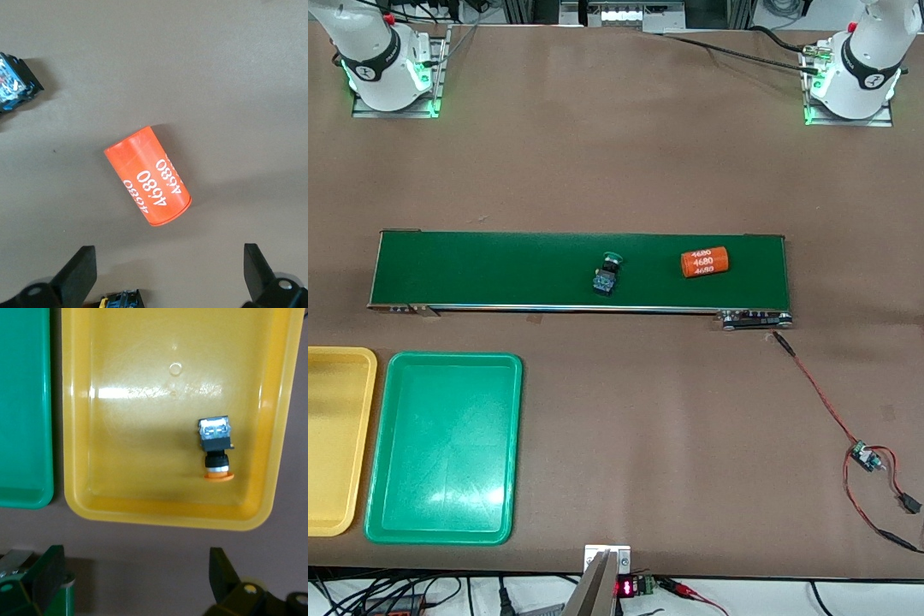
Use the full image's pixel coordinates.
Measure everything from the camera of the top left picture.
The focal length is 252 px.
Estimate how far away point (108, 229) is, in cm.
26.5
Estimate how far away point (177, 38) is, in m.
0.226
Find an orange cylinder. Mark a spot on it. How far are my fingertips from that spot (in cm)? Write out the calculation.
Where the fingertips would meet: at (171, 250), depth ≈ 16.4 cm
Orange cylinder: at (150, 185), depth ≈ 21.2 cm
Forward = object depth - fingertip depth = 21.2 - 16.4 = 4.8 cm
Right of the fingertips ≈ -2.1 cm
Down from the fingertips ≈ -3.7 cm
Straight-line distance = √(forward² + right² + down²) = √(4.8² + (-2.1)² + (-3.7)²) = 6.4 cm
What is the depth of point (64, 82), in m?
0.232
